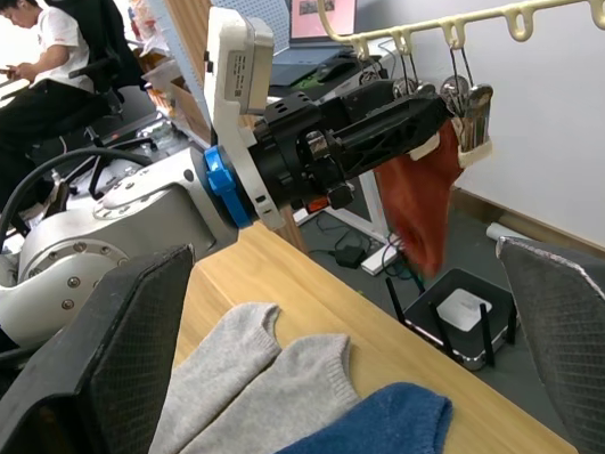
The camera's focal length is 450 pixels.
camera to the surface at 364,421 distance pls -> 32.7 cm.
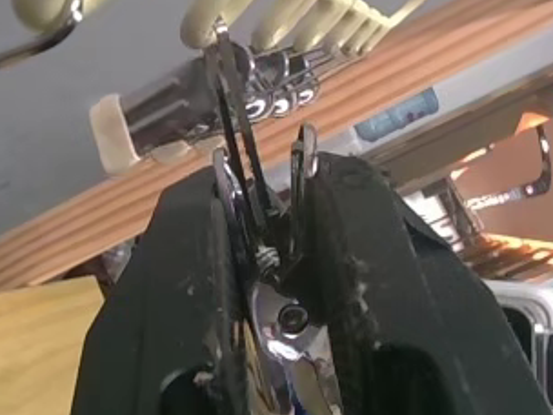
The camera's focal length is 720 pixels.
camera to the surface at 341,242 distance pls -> 7.7 cm.
